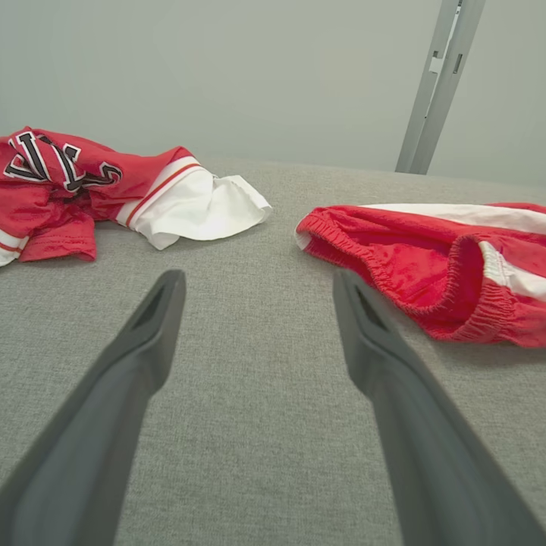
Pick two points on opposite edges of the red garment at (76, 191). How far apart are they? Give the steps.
Physical size ≈ 9.3 cm
Edge pixels: (68, 254), (84, 138)
Size in pixels = sqrt((84 - 68)^2 + (254 - 138)^2) = 117 px
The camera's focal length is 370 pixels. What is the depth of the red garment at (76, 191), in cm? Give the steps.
Depth = focal length * physical size / size in pixels = 370 * 9.3 / 117 = 29.4 cm
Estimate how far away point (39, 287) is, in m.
0.270
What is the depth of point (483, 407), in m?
0.214
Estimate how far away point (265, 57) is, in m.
0.714
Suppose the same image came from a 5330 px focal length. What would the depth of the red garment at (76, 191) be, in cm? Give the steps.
Depth = focal length * physical size / size in pixels = 5330 * 9.3 / 117 = 423.7 cm
